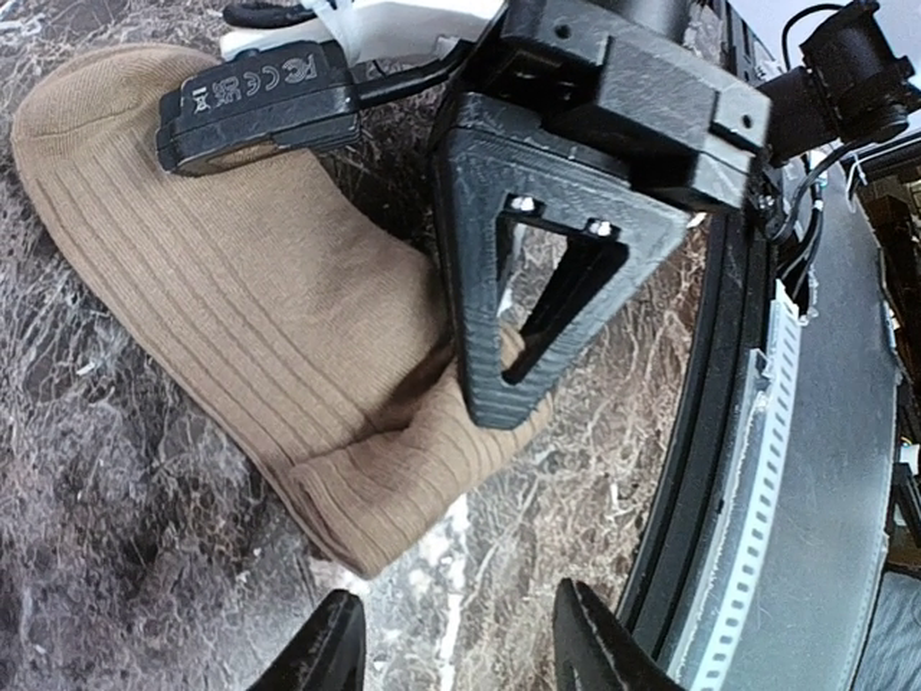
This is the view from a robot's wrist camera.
gripper-frame up/down to the tan ribbed knit sock (inches; positive means down)	-1.4
axial distance tip to the tan ribbed knit sock (inches)	2.7
